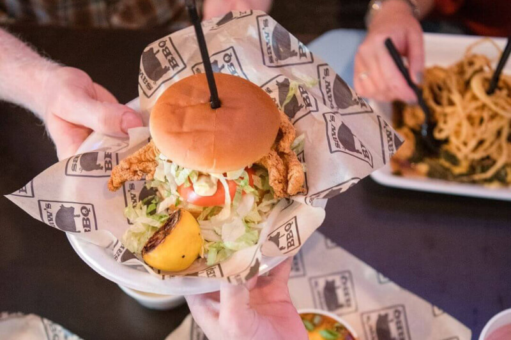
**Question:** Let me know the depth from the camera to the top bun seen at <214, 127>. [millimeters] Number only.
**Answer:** 498

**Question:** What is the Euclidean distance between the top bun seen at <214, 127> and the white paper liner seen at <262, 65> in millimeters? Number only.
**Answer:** 111

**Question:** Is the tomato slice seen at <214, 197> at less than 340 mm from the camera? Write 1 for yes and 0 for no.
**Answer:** 0

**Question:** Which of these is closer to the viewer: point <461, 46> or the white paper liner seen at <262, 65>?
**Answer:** white paper liner seen at <262, 65>

